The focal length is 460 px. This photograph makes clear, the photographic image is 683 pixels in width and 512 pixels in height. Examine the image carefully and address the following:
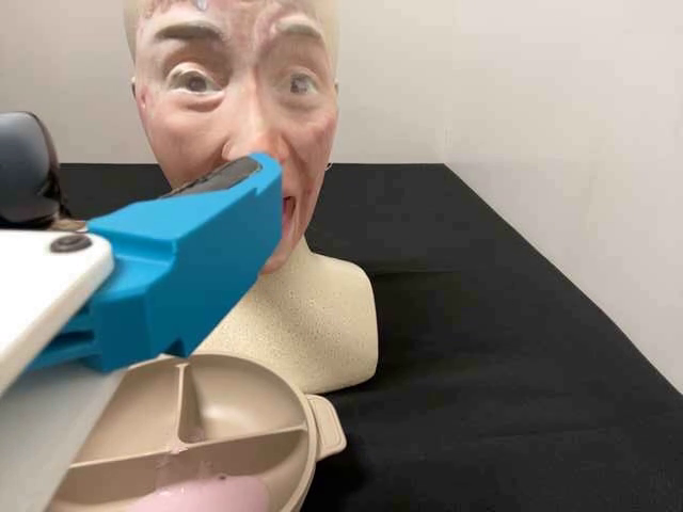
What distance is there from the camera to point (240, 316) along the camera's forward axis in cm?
37.8

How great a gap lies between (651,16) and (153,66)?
43.6 cm

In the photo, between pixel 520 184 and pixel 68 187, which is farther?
pixel 68 187

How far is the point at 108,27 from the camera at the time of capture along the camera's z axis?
0.855m

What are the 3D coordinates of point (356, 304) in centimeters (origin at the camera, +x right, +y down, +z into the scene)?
(0.8, 5.0, 41.6)

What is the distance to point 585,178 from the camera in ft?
1.714

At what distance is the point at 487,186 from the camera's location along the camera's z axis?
2.543ft

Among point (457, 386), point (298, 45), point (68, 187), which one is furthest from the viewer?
point (68, 187)

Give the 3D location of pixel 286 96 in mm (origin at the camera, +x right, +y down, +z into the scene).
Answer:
(-35, -86, 257)

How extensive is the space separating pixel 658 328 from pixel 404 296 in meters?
0.239

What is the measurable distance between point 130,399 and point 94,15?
79.8cm

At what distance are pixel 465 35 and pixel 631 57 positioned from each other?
1.514ft

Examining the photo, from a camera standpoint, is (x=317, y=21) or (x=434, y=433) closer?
(x=317, y=21)

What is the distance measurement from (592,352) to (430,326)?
15.0 cm

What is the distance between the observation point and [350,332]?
1.308 ft

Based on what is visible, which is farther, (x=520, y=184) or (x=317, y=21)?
(x=520, y=184)

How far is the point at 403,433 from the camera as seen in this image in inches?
13.81

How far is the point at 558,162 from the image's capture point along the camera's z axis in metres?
0.571

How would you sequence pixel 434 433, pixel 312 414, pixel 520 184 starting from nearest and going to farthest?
pixel 312 414 < pixel 434 433 < pixel 520 184

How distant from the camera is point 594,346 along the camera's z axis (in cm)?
44.5

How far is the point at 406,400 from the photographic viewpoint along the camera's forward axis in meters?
0.379

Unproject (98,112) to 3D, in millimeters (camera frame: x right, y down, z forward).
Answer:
(-500, -275, 930)

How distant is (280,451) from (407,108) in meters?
0.794
